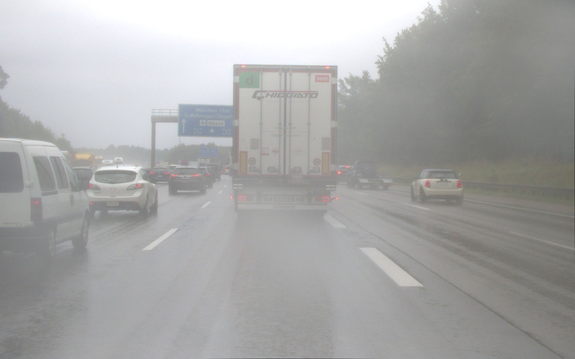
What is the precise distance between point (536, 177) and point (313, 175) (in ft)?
123

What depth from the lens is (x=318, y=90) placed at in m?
25.3

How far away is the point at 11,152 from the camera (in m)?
14.5

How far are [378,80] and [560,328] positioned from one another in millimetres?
16069

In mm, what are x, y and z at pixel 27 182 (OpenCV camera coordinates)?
(-3637, 93, 14434)

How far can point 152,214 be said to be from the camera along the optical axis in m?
28.7

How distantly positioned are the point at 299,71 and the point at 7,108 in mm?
11736

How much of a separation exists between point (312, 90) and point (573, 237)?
747 centimetres

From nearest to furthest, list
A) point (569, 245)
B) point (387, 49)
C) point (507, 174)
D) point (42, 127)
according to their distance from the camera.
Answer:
1. point (42, 127)
2. point (569, 245)
3. point (387, 49)
4. point (507, 174)

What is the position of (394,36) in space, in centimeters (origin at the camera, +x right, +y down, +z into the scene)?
(265, -338, 2498)

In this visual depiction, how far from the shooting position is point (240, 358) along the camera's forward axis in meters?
25.4

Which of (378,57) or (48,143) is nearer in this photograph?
(48,143)

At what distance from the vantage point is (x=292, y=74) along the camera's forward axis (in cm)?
2536

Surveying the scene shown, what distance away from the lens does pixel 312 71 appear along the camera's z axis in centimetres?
2536

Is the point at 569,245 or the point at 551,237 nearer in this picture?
the point at 569,245

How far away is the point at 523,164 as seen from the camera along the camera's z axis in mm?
69210

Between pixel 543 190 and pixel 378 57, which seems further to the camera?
pixel 543 190

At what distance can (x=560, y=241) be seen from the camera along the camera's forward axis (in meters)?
20.6

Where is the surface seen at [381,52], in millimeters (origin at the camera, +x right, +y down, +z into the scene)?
(2342, -2992, 25104)

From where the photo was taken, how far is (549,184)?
55133 millimetres

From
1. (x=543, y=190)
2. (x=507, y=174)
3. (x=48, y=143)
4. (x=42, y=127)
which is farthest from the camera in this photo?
(x=507, y=174)

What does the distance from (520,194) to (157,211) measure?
32.3 m

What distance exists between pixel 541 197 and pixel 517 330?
1738 inches
